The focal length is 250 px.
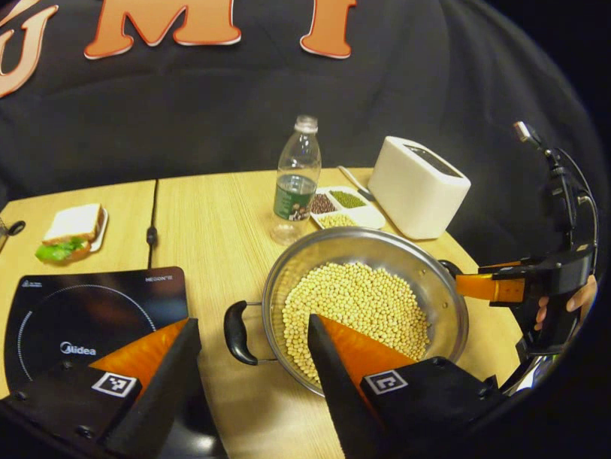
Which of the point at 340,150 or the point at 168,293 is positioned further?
the point at 340,150

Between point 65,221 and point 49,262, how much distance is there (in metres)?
0.10

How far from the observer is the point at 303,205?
36.8cm

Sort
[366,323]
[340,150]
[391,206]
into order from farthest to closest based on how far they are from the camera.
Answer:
[340,150]
[391,206]
[366,323]

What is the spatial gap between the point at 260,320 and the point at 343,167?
539 millimetres

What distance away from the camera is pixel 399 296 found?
342 millimetres

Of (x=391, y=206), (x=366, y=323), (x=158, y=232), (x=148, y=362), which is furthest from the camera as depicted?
(x=391, y=206)

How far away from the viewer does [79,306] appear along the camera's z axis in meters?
0.18

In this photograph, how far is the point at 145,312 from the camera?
0.21m

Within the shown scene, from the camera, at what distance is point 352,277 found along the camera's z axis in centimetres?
36.1

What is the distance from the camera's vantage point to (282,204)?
1.194ft

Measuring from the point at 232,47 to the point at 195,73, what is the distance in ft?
0.35

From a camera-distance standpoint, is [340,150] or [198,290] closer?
[198,290]

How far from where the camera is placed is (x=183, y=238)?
1.224 feet

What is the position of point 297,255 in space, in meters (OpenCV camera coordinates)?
(-0.009, 0.037, 0.306)

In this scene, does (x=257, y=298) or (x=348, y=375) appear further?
(x=257, y=298)

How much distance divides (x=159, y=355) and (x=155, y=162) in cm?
56.2

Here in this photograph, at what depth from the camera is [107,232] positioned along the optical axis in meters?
0.34

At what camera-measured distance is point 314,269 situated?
1.162 ft

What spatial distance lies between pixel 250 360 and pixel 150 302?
0.14 meters

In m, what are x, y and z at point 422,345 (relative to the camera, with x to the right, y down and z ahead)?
(0.184, 0.188, 0.283)

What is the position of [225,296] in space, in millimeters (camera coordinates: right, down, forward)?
(-105, 106, 306)

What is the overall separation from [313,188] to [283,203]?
0.170 feet
